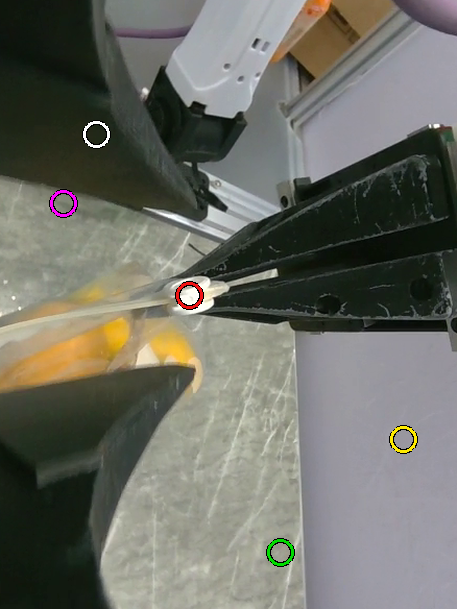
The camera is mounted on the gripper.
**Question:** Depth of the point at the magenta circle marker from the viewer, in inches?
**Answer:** 16.1 inches

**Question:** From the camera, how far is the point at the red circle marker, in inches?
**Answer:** 6.0 inches

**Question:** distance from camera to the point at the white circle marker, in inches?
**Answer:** 3.2 inches

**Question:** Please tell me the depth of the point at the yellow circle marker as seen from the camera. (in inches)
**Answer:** 17.6 inches

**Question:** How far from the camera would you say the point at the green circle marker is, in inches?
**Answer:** 17.7 inches

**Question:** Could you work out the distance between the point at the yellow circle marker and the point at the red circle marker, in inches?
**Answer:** 15.4 inches

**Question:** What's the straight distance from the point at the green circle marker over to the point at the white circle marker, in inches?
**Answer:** 19.2 inches

